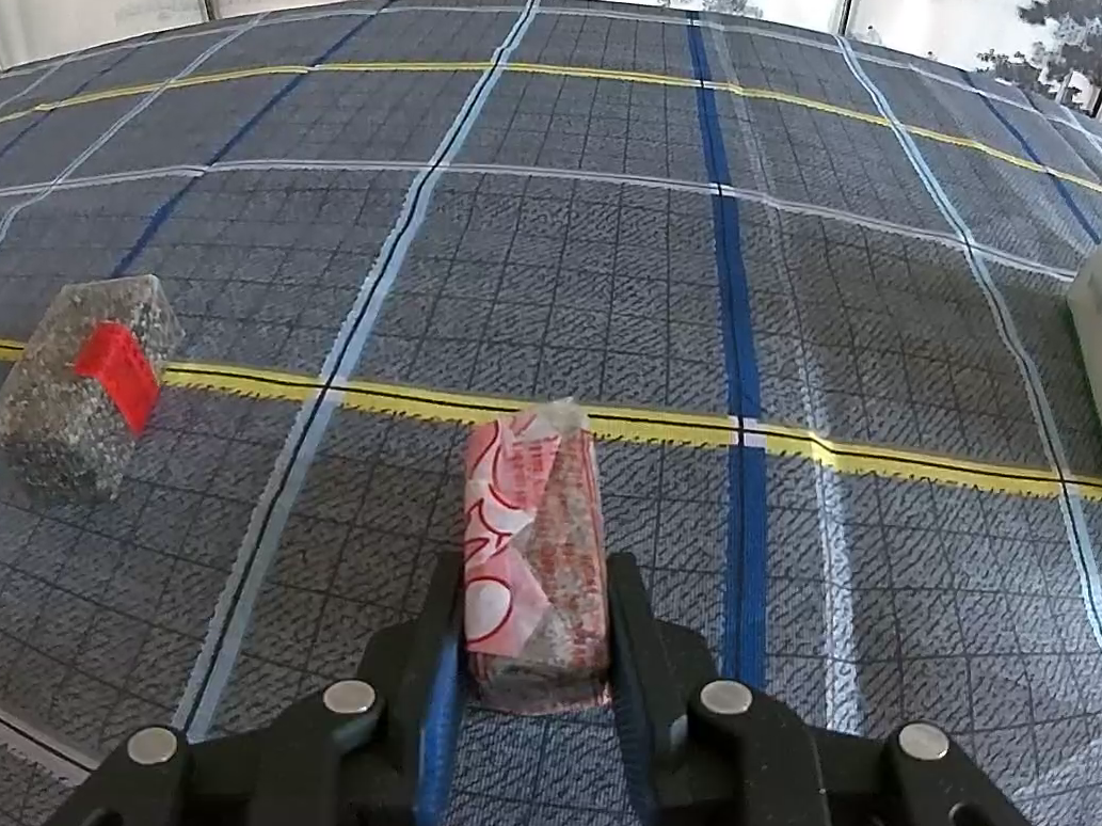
Camera's view: is rightward or leftward the way to push the pink snack bar @ (536, 617) so it ends up touching the red label @ (109, 356)?
Answer: Leftward.
If the pink snack bar @ (536, 617) gets picked up only if it is not farther from the camera than the red label @ (109, 356), does the pink snack bar @ (536, 617) get picked up?
Answer: Yes.
A horizontal scan of the image sees the red label @ (109, 356) before the pink snack bar @ (536, 617). At which edge, right or left, does the scan finish?
Answer: Right.
Treating the picture as a map oriented with south at the top, which is further south: the red label @ (109, 356) or the pink snack bar @ (536, 617)?
Answer: The red label.
If the pink snack bar @ (536, 617) were perfectly sharp in this shot, would any blur on the red label @ (109, 356) come from it being behind the focus or in front of the focus?
Answer: Behind the focus.
